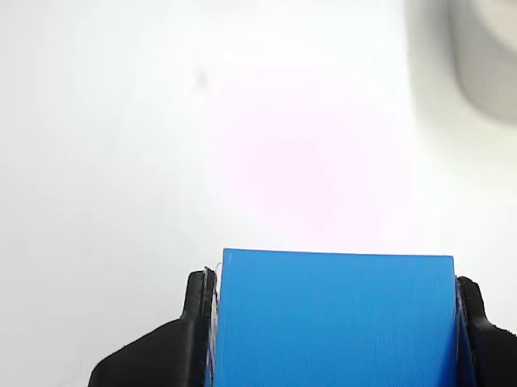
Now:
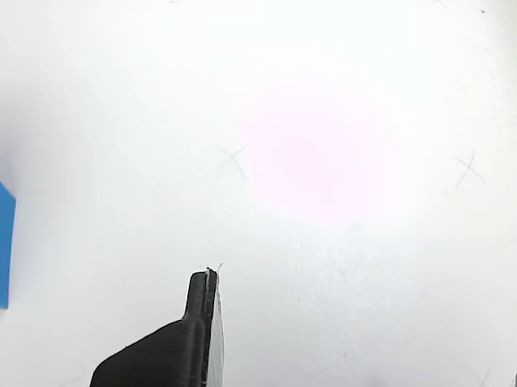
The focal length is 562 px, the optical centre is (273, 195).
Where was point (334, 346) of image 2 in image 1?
out of view
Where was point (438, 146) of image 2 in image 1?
out of view
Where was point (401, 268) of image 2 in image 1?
out of view
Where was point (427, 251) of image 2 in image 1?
out of view
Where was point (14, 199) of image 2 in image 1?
out of view
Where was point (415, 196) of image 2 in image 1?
out of view
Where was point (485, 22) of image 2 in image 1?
out of view
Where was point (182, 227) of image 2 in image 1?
out of view
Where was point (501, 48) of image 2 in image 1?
out of view
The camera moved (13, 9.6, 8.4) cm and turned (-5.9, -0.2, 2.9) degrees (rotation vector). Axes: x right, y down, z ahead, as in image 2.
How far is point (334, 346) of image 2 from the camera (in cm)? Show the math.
In image 1: out of view, so can't triangulate
Depth by eye ≈ 20.8 cm
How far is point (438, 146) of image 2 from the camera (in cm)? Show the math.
In image 1: out of view, so can't triangulate
Depth by eye ≈ 24.3 cm
